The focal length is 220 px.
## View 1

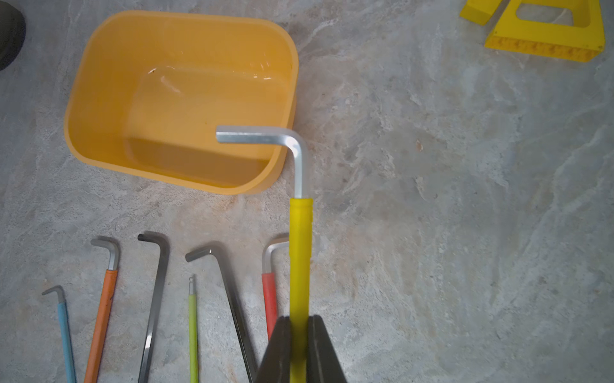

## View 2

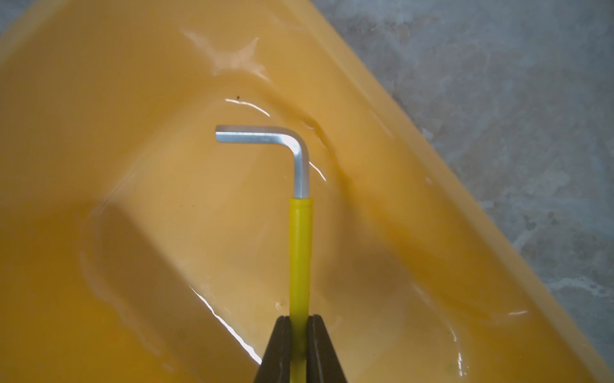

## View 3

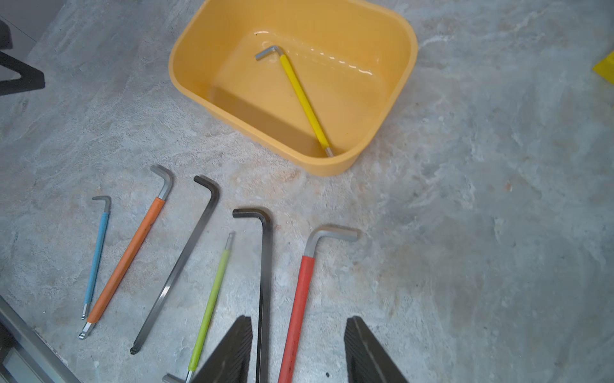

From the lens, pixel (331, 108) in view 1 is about 26.1 cm away.
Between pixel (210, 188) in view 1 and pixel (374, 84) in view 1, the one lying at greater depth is pixel (374, 84) in view 1.
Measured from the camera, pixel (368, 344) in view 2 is 12.9 cm away.
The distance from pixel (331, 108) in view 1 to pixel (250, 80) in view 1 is 10.9 cm.
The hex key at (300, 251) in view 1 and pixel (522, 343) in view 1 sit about 26.2 cm from each other.
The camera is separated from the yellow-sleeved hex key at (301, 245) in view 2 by 8.4 cm.
